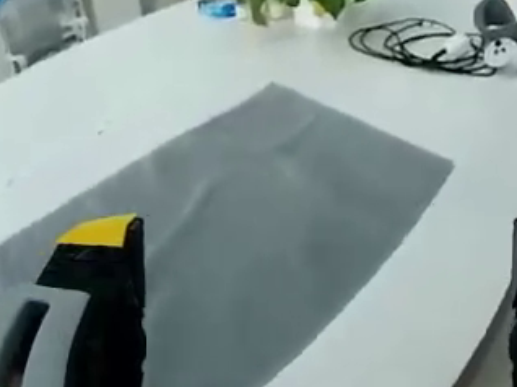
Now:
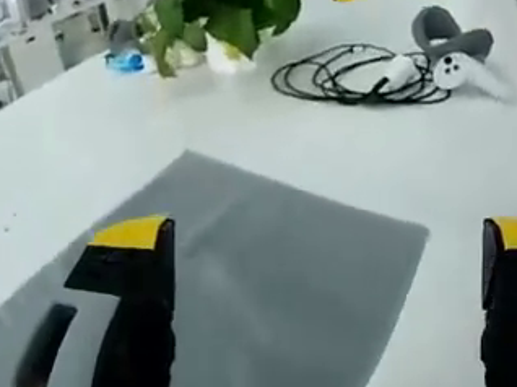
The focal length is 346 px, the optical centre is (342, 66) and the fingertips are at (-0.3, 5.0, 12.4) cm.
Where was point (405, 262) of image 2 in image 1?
[430, 184]
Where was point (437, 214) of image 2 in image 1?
[464, 156]
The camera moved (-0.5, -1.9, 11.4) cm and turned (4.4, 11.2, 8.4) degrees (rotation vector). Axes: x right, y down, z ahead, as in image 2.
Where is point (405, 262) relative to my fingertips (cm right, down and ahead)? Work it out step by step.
Same point in image 1: (430, 184)
Lens distortion: too large to triangulate
Depth ≈ 26.7 cm
Right of the camera ≈ 5.6 cm
Down from the camera ≈ 17.4 cm
From the fingertips = (right, down, depth) - fingertips = (5.6, 17.4, 26.7) - (-0.3, 5.0, 12.4) = (5.9, 12.4, 14.3) cm
Between the fingers? no
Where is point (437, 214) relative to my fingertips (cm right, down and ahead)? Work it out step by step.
Same point in image 1: (464, 156)
Lens distortion: too large to triangulate
Depth ≈ 31.5 cm
Right of the camera ≈ 9.6 cm
Down from the camera ≈ 14.9 cm
From the fingertips = (right, down, depth) - fingertips = (9.6, 14.9, 31.5) - (-0.3, 5.0, 12.4) = (9.9, 9.9, 19.1) cm
Between the fingers? no
